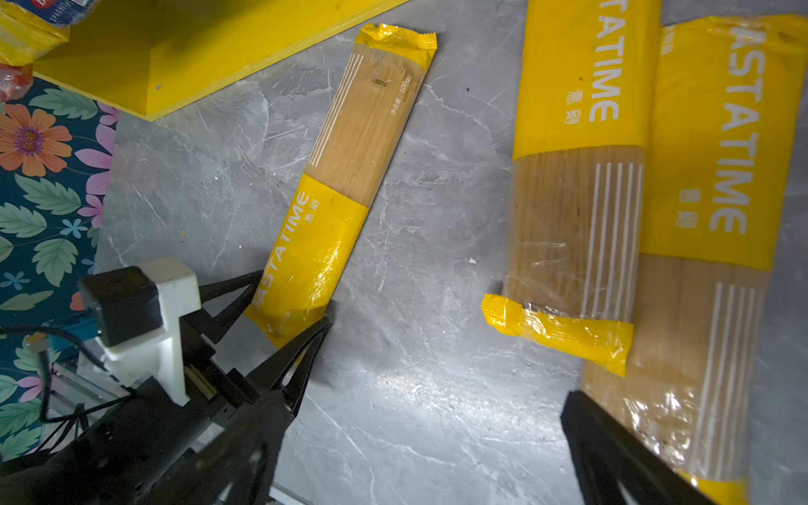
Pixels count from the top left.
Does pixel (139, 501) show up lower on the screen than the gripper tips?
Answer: yes
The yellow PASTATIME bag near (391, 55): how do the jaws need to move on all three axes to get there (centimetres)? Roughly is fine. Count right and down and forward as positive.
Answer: -3, -12, +24
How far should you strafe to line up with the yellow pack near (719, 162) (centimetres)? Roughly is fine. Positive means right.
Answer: +17
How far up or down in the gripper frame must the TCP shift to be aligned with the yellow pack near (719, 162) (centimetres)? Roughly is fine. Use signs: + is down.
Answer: -5
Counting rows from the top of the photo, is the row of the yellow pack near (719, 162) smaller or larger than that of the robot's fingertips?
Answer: smaller
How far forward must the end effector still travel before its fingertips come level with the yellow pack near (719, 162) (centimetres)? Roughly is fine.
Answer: 10
